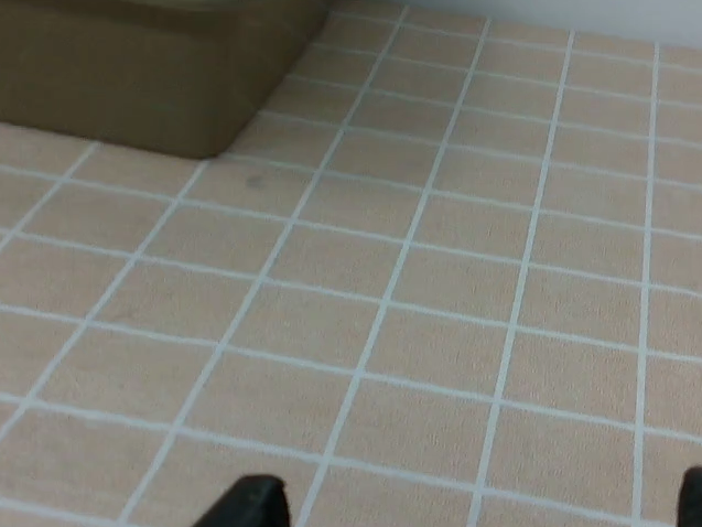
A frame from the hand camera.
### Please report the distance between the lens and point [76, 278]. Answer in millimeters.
382

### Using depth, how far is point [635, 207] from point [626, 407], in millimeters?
128

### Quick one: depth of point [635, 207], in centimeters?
43.4

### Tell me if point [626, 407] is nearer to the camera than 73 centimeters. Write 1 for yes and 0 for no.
1

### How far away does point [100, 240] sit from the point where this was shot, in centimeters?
40.2

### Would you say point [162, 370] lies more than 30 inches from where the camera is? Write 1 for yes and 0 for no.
0

